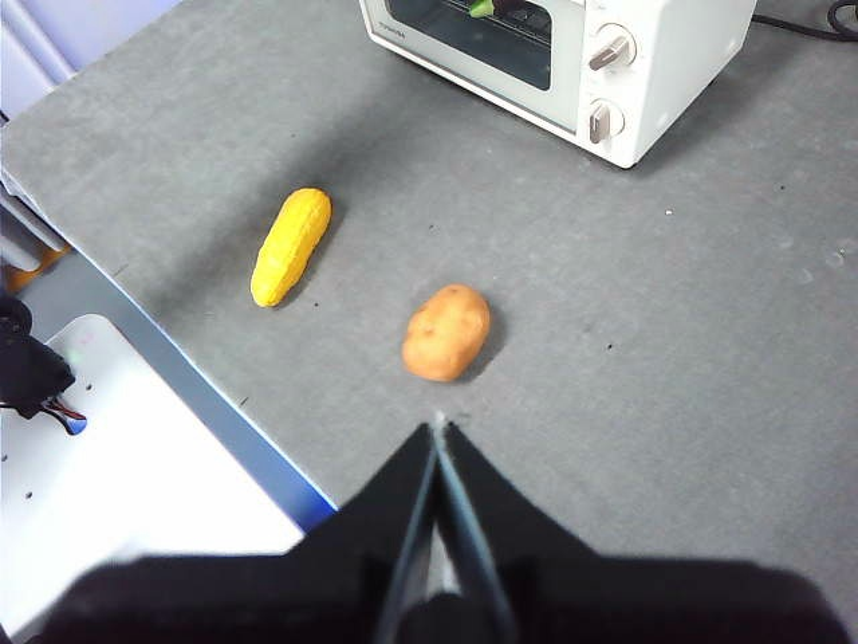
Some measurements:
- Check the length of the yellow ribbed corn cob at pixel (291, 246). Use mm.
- 130 mm
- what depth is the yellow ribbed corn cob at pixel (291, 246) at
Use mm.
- 572 mm
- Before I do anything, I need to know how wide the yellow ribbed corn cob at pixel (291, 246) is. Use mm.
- 45 mm
